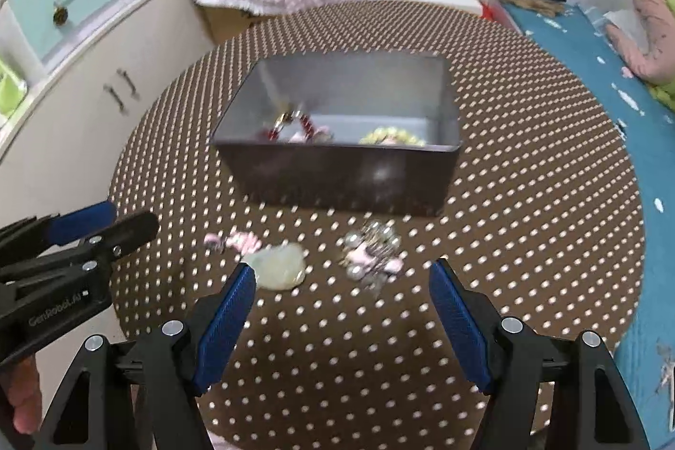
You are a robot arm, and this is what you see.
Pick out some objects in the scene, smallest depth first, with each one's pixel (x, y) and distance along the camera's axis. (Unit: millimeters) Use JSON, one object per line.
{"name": "pale green stone", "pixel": [279, 267], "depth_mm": 178}
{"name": "yellow beaded bracelet", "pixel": [391, 136], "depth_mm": 228}
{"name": "gray metal box", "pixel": [353, 94], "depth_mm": 233}
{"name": "red beaded bracelet", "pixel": [273, 134], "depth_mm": 247}

